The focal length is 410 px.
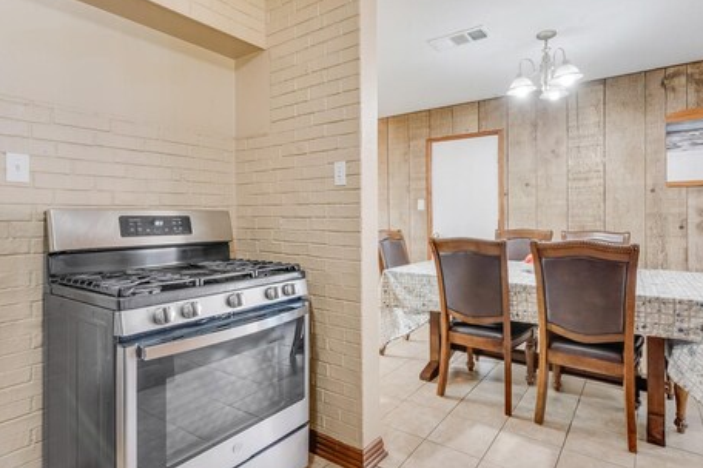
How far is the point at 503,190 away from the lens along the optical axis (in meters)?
4.11

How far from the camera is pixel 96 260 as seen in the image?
1.77 m

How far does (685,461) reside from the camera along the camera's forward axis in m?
1.73

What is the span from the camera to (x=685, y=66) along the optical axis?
303cm

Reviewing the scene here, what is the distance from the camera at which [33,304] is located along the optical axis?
1687mm

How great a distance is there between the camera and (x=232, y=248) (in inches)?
91.5

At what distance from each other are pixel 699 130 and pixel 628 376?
8.02 ft

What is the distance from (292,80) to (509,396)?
202cm

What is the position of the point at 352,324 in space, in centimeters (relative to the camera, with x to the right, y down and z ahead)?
(2, 40, 185)

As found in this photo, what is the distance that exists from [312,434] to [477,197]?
311 centimetres

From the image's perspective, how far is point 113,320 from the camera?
127 cm

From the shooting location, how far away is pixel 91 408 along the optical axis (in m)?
1.39

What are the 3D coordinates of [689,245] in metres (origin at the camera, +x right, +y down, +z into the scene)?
(2.80, 0.09, 3.09)

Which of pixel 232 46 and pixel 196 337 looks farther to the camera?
pixel 232 46

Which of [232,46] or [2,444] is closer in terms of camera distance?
[2,444]

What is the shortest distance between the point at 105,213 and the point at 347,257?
101cm

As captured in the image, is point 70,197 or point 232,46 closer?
point 70,197

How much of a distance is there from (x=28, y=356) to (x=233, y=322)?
820mm

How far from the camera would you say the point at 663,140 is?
316 centimetres

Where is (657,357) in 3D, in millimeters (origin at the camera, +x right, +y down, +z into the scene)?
(1505, 607, 1875)

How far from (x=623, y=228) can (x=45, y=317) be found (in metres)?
3.96

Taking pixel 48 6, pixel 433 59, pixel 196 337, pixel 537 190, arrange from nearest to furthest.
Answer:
1. pixel 196 337
2. pixel 48 6
3. pixel 433 59
4. pixel 537 190

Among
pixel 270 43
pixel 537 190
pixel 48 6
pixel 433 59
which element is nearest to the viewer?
pixel 48 6
